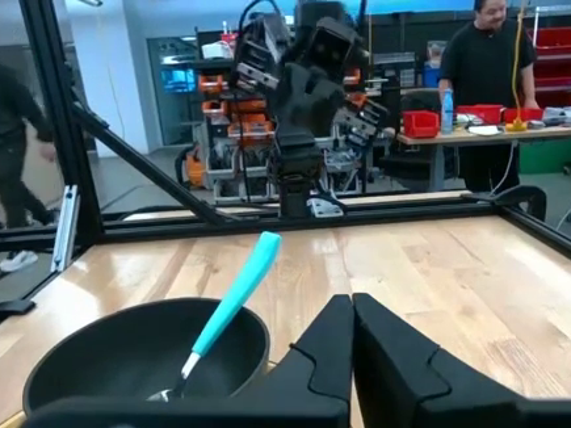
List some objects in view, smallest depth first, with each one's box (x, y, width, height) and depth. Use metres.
black bowl: [24, 298, 245, 116]; 0.325 m
turquoise handled spoon: [148, 232, 133, 170]; 0.329 m
red plastic bin: [403, 110, 37, 28]; 2.377 m
blue water bottle: [441, 89, 13, 46]; 2.440 m
red plastic bin: [504, 109, 41, 14]; 2.521 m
red plastic bin: [457, 105, 47, 20]; 2.545 m

